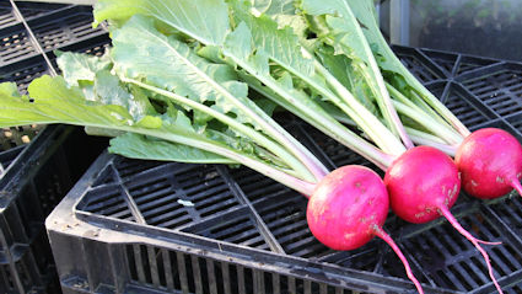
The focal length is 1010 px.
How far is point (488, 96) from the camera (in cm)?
104.8
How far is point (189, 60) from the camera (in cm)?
97.1
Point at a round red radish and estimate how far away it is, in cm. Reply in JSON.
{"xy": [429, 193], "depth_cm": 84.0}
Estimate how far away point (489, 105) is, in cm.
103.3
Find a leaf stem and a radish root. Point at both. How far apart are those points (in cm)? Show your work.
Leaf stem: at (232, 124), depth ≈ 93.8 cm
Radish root: at (478, 247), depth ≈ 80.4 cm
Gap across the image ≈ 22.5 cm
Depth gap = 93.8 − 80.4 = 13.4 cm
Straight-line distance = √(gap across the image² + depth gap²) = √(22.5² + 13.4²) = 26.2 cm
